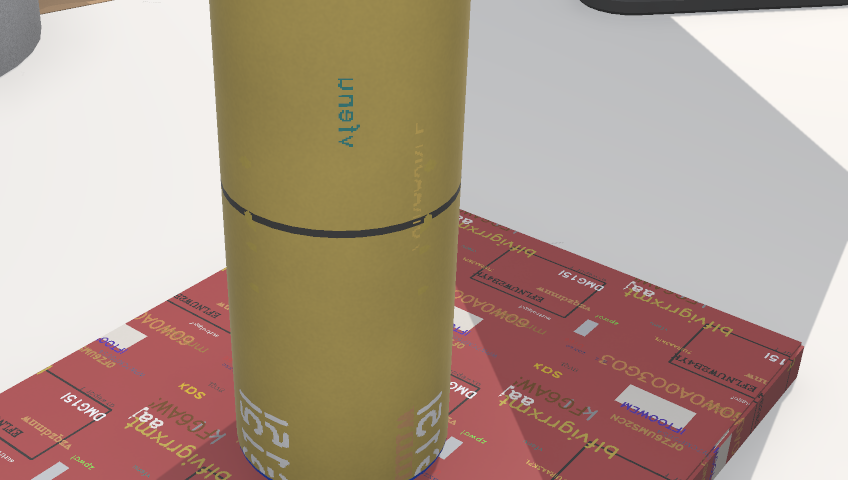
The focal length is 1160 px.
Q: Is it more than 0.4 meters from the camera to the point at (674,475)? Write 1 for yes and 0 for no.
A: 0
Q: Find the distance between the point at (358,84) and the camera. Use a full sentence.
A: Judging by eye, the point at (358,84) is 0.220 meters from the camera.
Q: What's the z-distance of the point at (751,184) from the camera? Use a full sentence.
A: Measured from the camera, the point at (751,184) is 0.453 meters away.
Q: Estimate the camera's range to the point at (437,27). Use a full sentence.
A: The camera sees the point at (437,27) at a depth of 0.223 meters.
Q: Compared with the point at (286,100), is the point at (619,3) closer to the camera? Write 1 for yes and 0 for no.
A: 0
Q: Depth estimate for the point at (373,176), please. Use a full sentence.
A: From the viewpoint of this photo, the point at (373,176) is 0.231 meters away.
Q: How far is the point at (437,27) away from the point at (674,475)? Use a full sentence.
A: The estimated distance from the point at (674,475) to the point at (437,27) is 0.133 meters.
